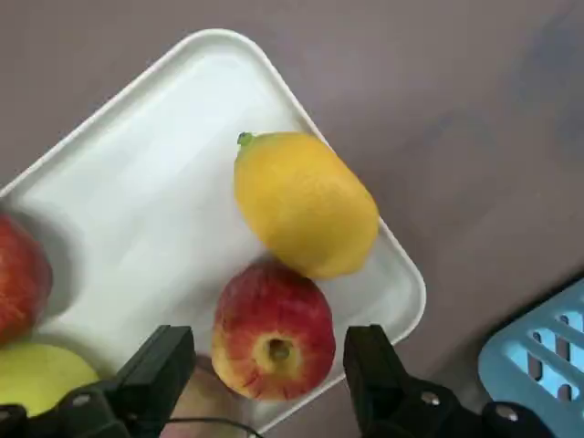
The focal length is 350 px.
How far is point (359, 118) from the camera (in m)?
0.213
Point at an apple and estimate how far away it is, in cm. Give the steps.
Position in the image: (272, 349)
Edge pixels: (213, 330), (332, 330)
Span in pixels = 332 - 213 = 119 px
Real span ≈ 6.3 cm
Depth = focal length · real span / span in pixels = 350 · 6.3 / 119 = 18.5 cm
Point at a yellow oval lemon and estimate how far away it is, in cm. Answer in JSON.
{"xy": [305, 204], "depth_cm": 16.1}
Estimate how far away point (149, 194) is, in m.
0.216
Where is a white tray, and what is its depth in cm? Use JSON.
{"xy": [129, 204], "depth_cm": 21.6}
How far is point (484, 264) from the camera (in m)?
0.232
